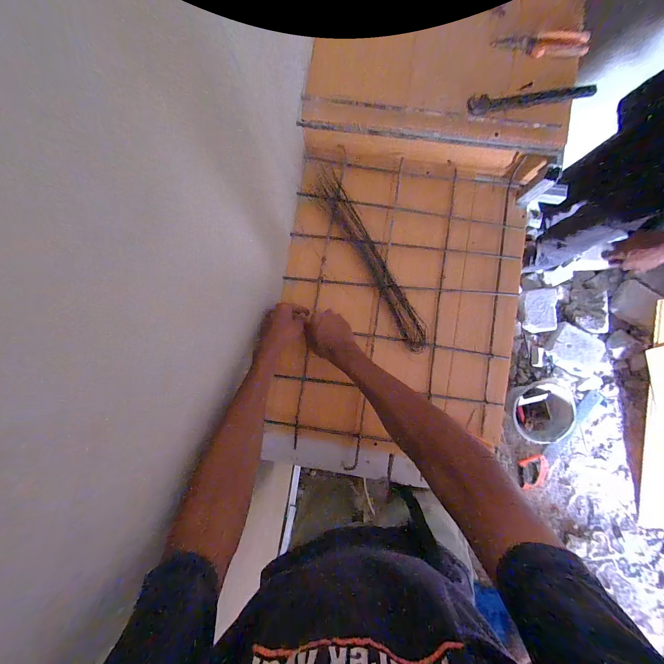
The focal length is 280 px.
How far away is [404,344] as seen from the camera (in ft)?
2.05

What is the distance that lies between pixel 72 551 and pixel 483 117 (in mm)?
889

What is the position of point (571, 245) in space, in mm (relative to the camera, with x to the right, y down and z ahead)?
(739, -267, 874)

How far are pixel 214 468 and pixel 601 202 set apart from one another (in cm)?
109.3

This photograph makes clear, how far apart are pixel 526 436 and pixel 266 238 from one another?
1413 mm

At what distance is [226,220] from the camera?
1.477 ft

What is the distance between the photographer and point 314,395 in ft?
2.12

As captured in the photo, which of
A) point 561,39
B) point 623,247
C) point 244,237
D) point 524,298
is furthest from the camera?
point 524,298

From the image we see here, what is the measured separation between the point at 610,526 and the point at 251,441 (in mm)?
1937

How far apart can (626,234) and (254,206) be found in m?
0.85

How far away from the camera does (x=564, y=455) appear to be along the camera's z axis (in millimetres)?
1361

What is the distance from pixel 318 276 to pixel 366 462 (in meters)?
0.45

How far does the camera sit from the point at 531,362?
1363 mm

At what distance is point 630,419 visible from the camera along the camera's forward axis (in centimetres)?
135.3

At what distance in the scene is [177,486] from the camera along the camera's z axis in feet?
1.05

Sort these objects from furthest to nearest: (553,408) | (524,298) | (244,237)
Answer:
(524,298)
(553,408)
(244,237)

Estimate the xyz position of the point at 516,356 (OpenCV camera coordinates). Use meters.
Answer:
(0.904, 0.119, 1.387)

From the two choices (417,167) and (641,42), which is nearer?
(417,167)

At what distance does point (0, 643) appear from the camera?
0.19 metres

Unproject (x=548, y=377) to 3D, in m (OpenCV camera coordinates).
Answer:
(1.036, 0.217, 1.355)

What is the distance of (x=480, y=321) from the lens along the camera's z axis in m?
0.65

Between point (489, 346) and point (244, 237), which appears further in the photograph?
point (489, 346)

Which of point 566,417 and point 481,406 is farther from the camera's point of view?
point 566,417
